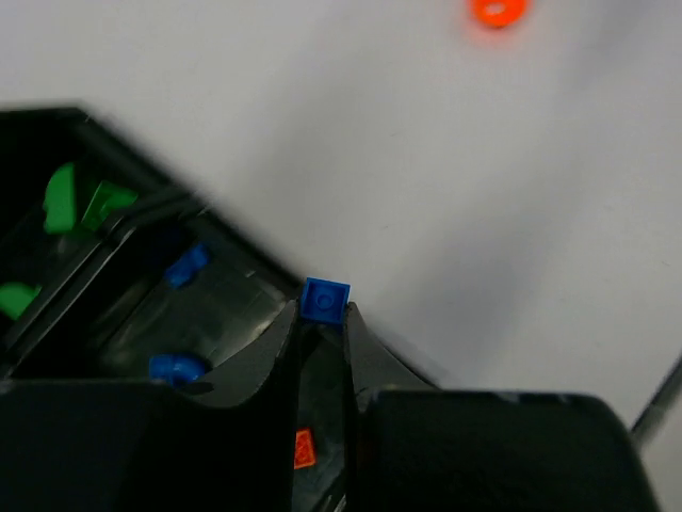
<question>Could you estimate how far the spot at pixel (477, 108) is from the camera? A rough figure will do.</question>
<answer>about 34 cm</answer>
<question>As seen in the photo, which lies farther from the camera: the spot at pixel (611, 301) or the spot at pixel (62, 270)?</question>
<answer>the spot at pixel (611, 301)</answer>
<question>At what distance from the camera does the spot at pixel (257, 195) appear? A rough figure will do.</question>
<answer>about 33 cm</answer>
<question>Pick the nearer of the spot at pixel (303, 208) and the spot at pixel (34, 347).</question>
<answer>the spot at pixel (34, 347)</answer>
